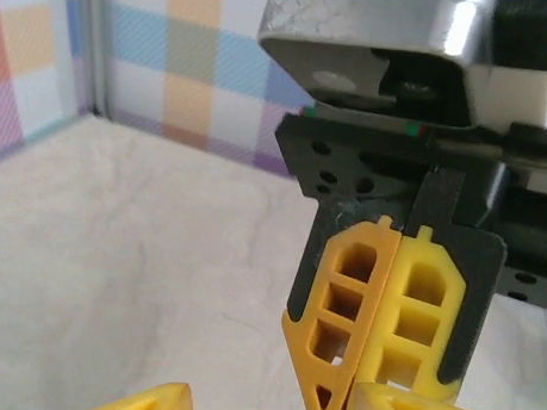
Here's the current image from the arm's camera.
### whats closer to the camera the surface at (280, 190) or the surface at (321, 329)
The surface at (321, 329) is closer.

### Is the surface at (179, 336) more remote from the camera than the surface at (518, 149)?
Yes.

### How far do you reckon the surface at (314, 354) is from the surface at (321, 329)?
~0.007 meters

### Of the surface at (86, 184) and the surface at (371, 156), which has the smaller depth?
Going with the surface at (371, 156).

